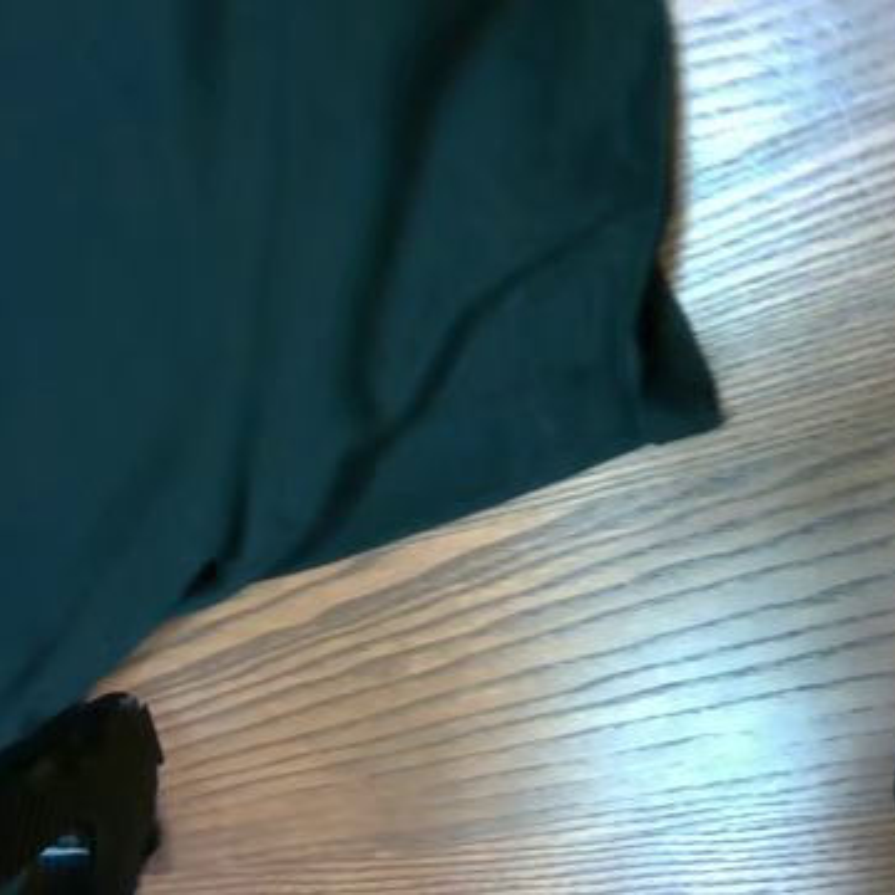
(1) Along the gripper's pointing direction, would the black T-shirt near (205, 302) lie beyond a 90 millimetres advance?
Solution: yes
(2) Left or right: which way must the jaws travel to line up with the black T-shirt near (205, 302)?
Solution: For the black T-shirt near (205, 302), it's left.
